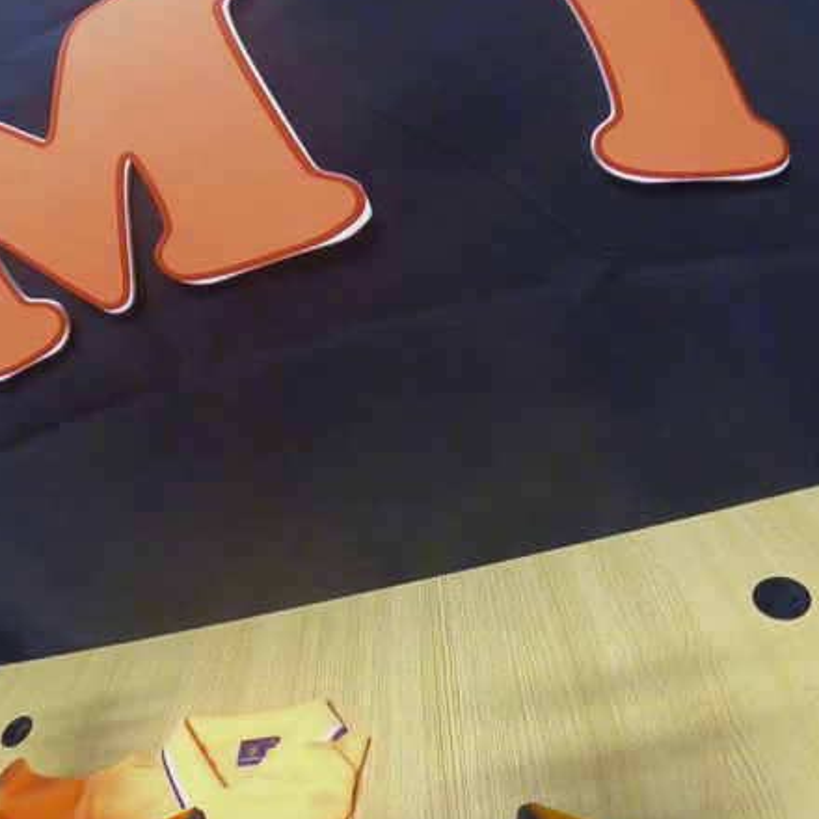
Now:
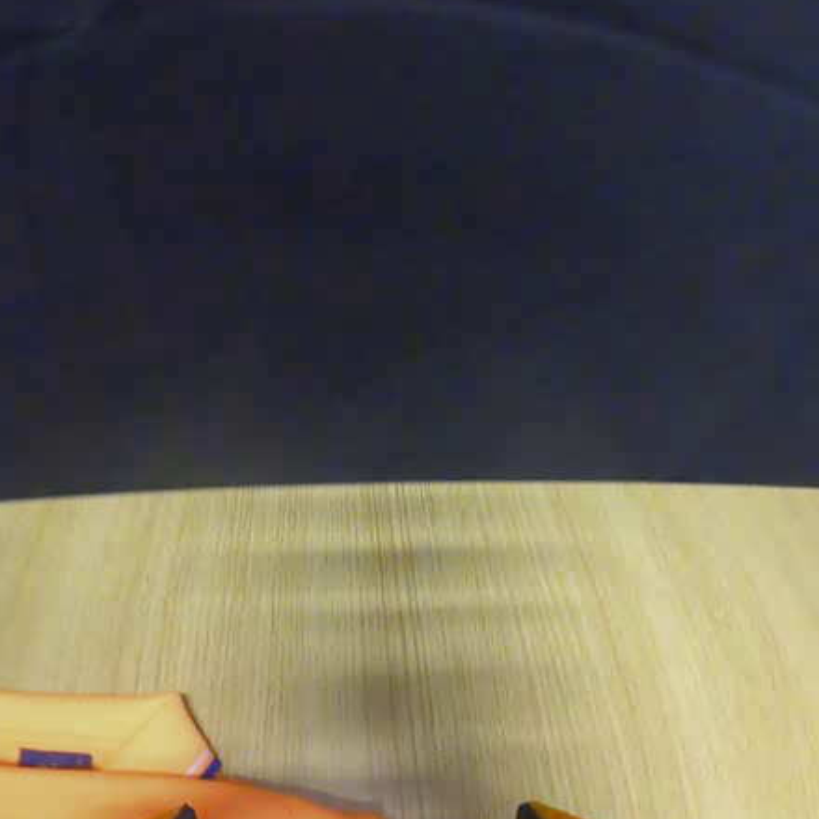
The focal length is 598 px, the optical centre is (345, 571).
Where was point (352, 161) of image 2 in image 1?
[344, 427]
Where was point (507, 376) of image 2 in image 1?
[470, 506]
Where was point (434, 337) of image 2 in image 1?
[422, 497]
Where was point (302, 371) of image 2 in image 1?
[364, 528]
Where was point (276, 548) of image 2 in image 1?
[377, 626]
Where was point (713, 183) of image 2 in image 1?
[515, 373]
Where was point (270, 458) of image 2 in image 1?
[366, 577]
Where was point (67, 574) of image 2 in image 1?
[262, 657]
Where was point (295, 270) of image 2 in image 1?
[341, 481]
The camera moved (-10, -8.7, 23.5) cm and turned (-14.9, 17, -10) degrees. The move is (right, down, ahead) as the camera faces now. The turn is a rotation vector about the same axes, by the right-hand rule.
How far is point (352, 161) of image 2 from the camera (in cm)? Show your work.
Same point in image 1: (344, 427)
Lens distortion: too large to triangulate
Estimated depth: about 16.9 cm
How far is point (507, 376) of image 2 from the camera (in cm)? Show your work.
Same point in image 1: (470, 506)
Lens distortion: too large to triangulate
Estimated depth: about 27.7 cm
